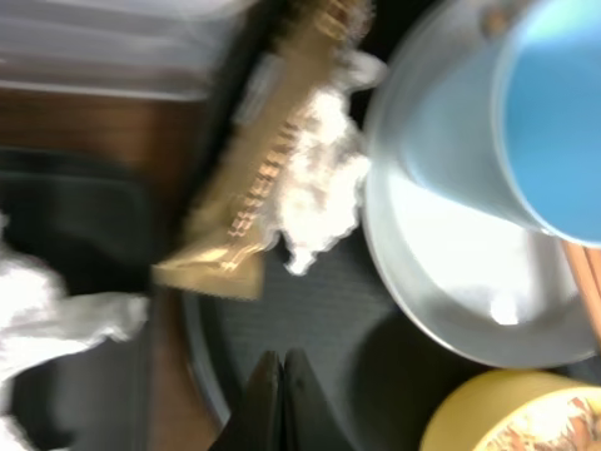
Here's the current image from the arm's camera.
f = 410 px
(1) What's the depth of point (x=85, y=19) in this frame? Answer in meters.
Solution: That's 0.165 meters.
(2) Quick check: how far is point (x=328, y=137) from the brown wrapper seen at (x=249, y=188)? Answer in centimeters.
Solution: My estimate is 4.3 centimeters.
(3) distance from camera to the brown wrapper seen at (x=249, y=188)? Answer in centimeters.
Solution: Roughly 16.5 centimeters.
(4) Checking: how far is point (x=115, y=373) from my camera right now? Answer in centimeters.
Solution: Roughly 18.5 centimeters from the viewpoint.
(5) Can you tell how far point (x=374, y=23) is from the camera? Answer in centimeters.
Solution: Somewhere near 19.0 centimeters.
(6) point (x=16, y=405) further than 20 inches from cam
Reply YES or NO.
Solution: NO
